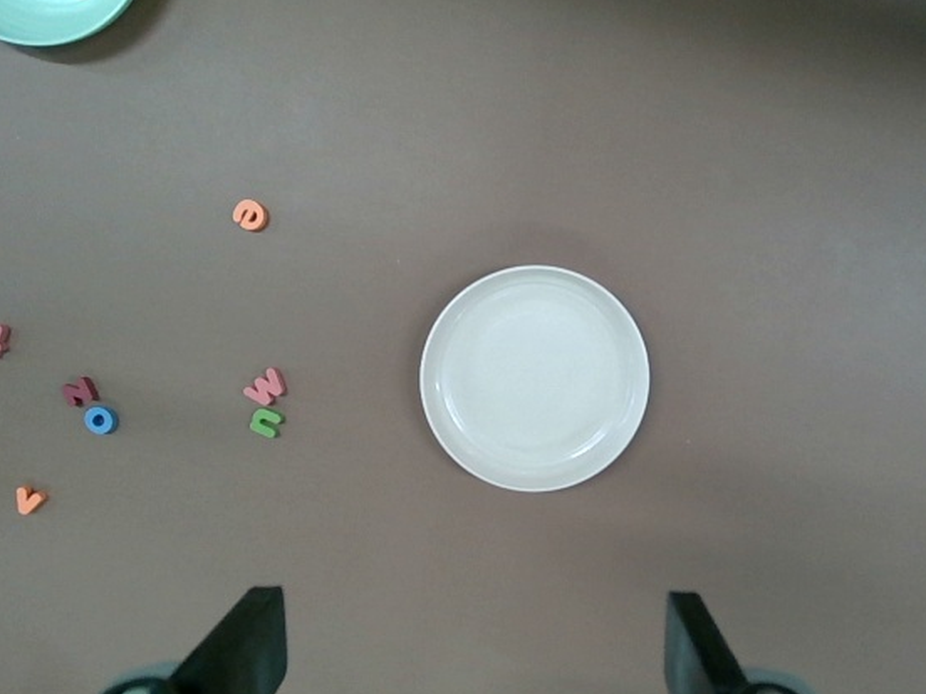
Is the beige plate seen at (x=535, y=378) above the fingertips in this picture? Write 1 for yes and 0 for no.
1
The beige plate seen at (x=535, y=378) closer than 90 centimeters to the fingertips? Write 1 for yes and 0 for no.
1
